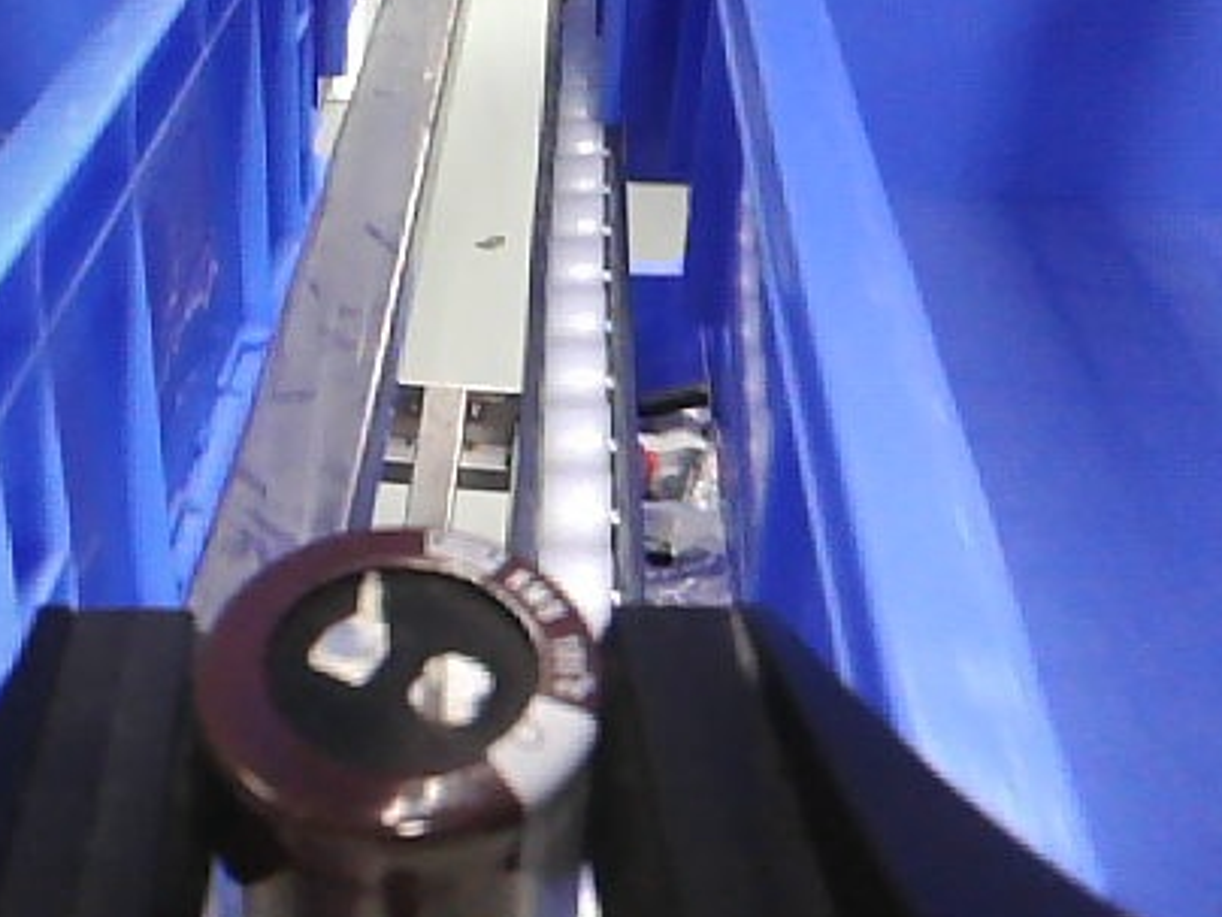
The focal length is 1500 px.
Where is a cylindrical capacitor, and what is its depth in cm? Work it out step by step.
Location: (394, 682)
Edges: (234, 806), (582, 806)
Span in pixels = 582 − 234 = 348 px
Physical span ≈ 2.2 cm
Distance = focal length × physical span / span in pixels = 1500 × 2.2 / 348 = 9.5 cm
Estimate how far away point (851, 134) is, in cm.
27.6
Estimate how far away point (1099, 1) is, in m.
0.553
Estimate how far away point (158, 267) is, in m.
0.367
